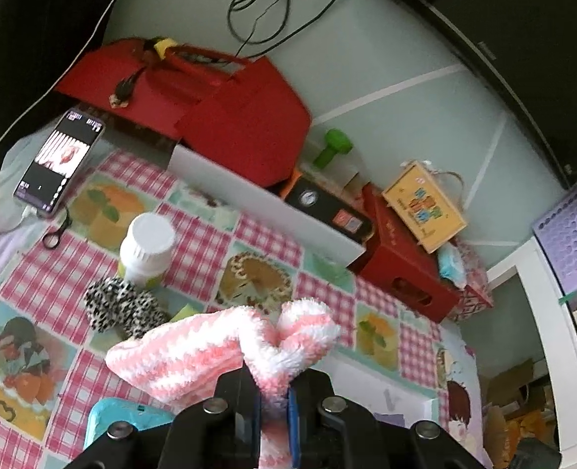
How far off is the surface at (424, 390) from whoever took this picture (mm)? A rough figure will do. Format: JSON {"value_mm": 467}
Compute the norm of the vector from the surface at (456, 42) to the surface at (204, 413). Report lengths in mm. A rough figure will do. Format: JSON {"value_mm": 646}
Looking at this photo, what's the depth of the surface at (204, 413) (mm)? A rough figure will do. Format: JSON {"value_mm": 67}
